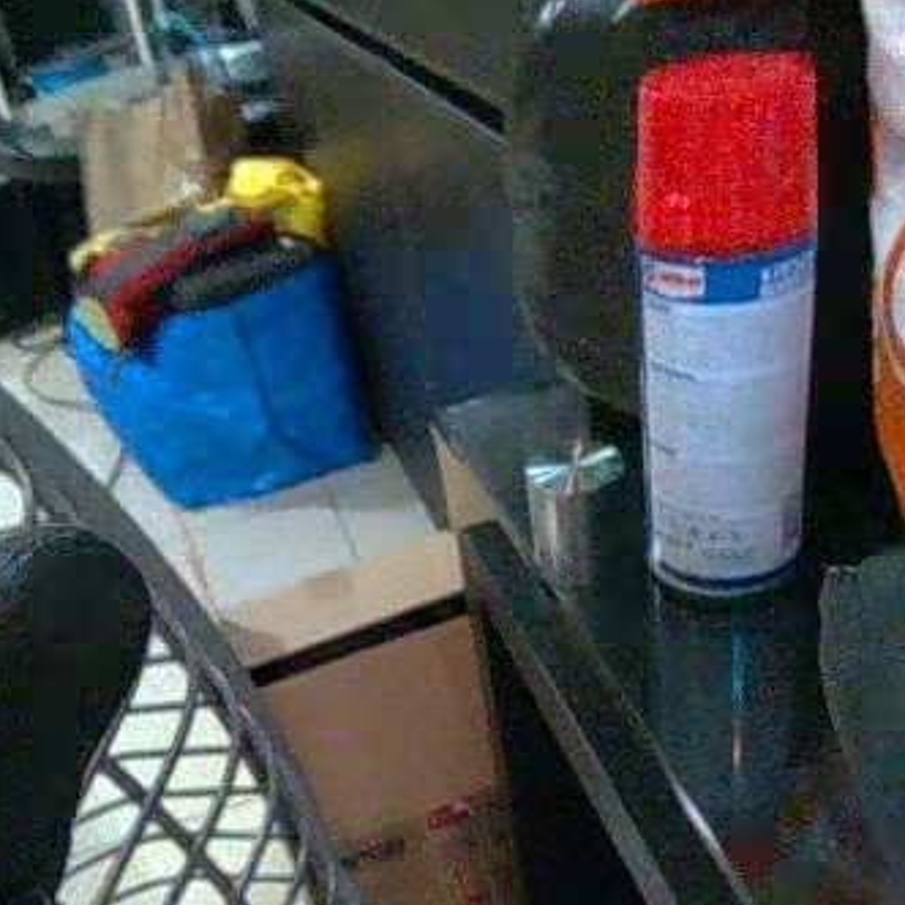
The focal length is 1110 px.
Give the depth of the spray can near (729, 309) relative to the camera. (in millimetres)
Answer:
~364 millimetres
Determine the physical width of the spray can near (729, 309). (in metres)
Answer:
~0.057 metres
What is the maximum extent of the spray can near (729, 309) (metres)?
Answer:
~0.190 metres
